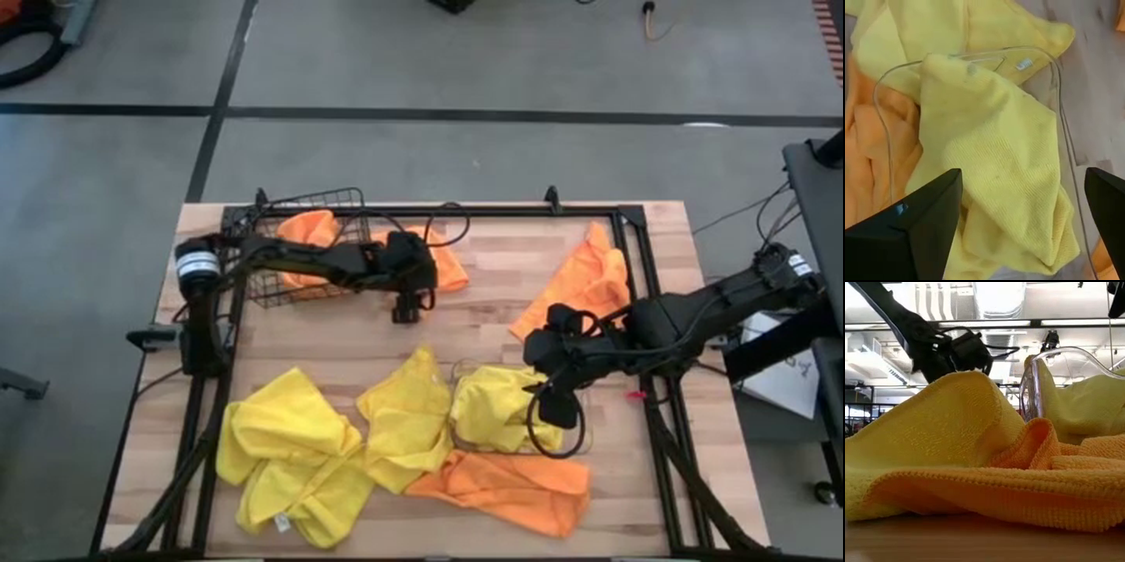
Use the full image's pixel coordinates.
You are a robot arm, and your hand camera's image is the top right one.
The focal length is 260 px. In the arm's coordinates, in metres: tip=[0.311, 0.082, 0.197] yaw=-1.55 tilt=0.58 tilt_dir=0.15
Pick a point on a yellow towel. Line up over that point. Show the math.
Yellow towel: at (984, 148)
Spot straight below the gripper: (1030, 188)
Gap right in the image ~ -0.037 m
Gap up in the image ~ 0.032 m
Image right, in the arm's axes = (cos(yaw), sin(yaw)) = (cos(-1.55), sin(-1.55)) = (0.021, -1.000)
Image up, in the arm's axes = (-sin(yaw), cos(yaw)) = (1.000, 0.021)
Move = gap right * image right + gap up * image up = -0.037 * (0.021, -1.000) + 0.032 * (1.000, 0.021) = (0.031, 0.038) m
New position = tip + move = (0.311, 0.082) + (0.031, 0.038) = (0.342, 0.120) m
Distance to move = sqrt(0.031**2 + 0.038**2) = 0.049 m
Already lined up (within 0.02 m)? 0.049 >= 0.02, so no
